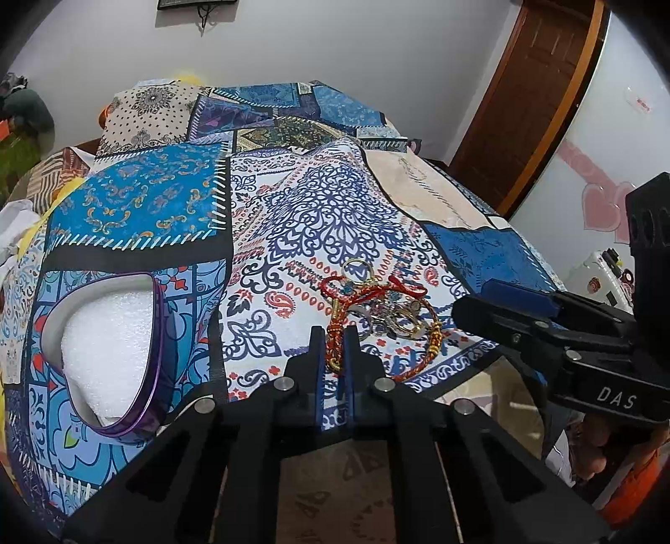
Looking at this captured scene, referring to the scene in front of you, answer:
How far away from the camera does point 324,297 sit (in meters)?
0.148

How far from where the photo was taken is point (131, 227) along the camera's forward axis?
0.609 feet

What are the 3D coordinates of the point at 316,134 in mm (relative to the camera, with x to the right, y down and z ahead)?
(-36, -258, 443)

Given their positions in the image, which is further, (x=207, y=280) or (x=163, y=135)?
(x=163, y=135)

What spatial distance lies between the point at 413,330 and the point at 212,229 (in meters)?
0.186

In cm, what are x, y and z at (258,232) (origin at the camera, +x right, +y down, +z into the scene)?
(-6.2, -3.1, 19.9)

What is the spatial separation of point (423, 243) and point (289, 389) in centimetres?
16.2

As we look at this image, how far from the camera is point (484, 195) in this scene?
5.477ft

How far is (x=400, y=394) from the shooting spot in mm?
74

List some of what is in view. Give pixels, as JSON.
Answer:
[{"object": "wooden door", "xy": [528, 96]}, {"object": "purple heart-shaped box", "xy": [111, 347]}, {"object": "red-and-gold thread bracelet", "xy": [333, 347]}]

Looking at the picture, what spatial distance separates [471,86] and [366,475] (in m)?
2.376

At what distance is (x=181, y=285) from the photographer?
0.168 metres

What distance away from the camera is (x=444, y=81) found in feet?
4.612

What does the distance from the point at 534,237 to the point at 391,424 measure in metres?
1.286

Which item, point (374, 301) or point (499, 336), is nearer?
point (499, 336)

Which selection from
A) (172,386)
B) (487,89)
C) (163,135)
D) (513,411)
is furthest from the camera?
(487,89)

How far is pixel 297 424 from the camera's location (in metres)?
0.065

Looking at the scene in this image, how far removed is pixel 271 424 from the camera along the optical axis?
0.200 feet
